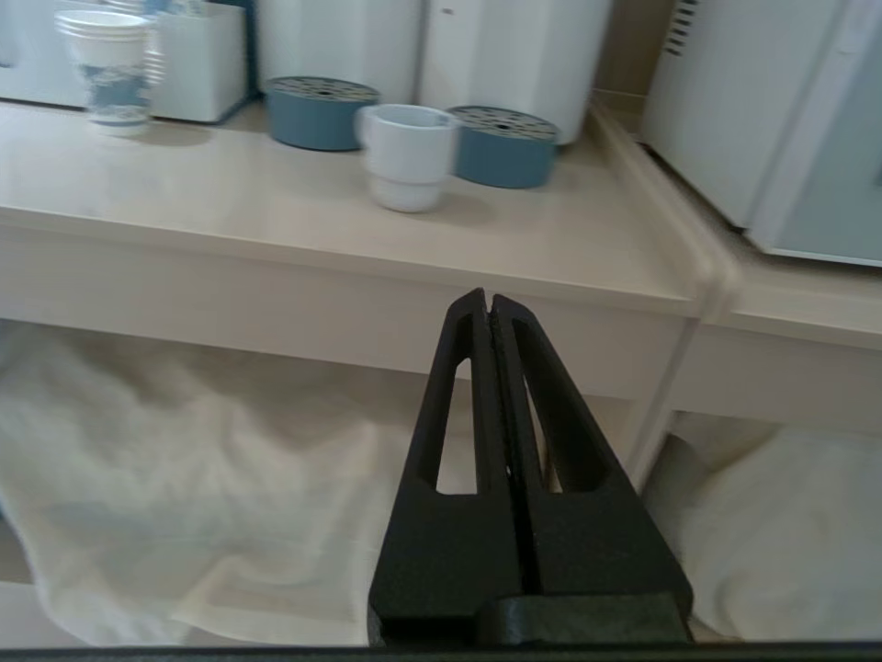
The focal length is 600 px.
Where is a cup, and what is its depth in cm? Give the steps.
Pixel: (405, 134)
Edges: (364, 154), (453, 162)
Apparent size = √((453 − 364)² + (162 − 154)²) = 89 px
Physical size ≈ 7.2 cm
Distance = focal length × physical size ÷ apparent size = 600 × 7.2 ÷ 89 = 48.5 cm
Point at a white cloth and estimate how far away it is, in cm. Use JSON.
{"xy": [193, 462], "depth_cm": 69.9}
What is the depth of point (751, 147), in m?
0.547
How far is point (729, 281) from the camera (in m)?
0.431
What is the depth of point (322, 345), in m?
0.485
